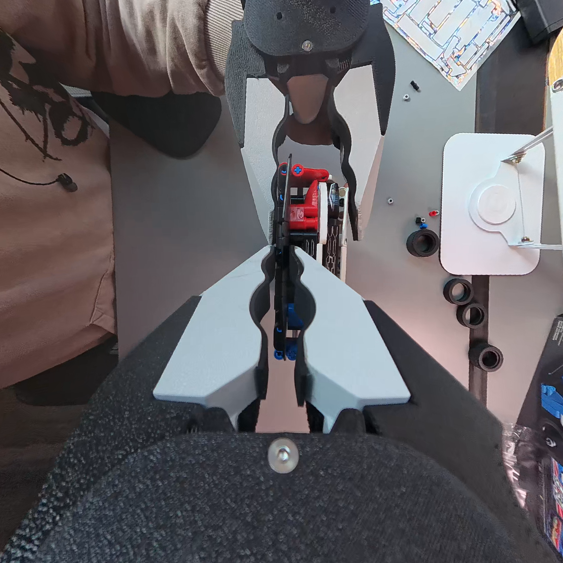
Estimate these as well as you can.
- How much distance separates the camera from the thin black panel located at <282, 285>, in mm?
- 143 millimeters
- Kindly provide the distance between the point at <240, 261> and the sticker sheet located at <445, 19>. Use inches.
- 19.6 inches
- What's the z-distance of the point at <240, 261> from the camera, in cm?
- 41.9 centimeters
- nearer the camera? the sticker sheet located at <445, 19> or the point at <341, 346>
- The point at <341, 346>
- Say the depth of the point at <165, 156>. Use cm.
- 40.1 centimeters
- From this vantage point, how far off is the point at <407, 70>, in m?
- 0.398 meters
